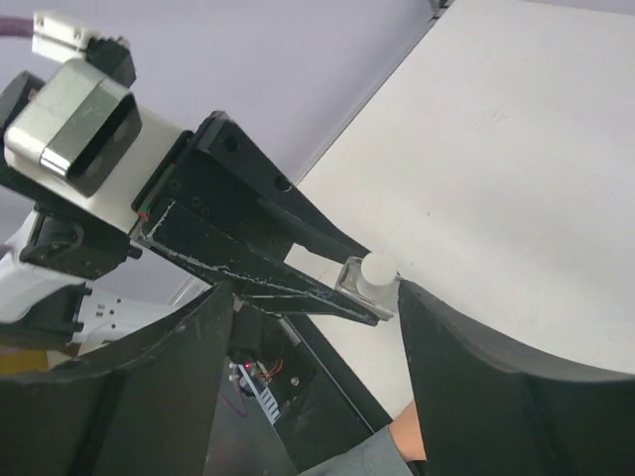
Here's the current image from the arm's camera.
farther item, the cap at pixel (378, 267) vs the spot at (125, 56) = cap at pixel (378, 267)
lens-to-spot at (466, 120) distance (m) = 0.676
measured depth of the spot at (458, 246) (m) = 0.595
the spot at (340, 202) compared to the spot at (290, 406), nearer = spot at (290, 406)
